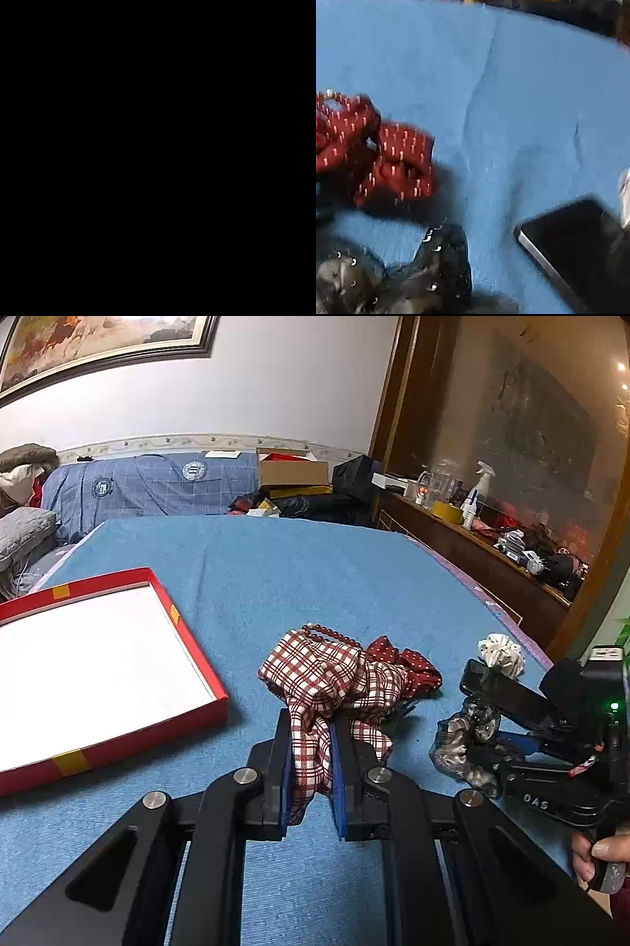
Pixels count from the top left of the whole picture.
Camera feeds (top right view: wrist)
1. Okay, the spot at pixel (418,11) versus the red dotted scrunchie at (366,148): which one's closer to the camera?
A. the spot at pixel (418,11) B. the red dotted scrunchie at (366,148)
B
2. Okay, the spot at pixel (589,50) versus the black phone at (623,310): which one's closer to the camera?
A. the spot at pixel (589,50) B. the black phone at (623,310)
B
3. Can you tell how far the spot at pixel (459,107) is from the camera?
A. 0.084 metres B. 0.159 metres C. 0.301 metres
C
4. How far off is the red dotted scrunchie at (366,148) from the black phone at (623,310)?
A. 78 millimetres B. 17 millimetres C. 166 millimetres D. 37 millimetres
C
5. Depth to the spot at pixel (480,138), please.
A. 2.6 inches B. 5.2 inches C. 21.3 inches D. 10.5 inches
D
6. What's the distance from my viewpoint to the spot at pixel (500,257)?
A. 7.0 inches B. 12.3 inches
A
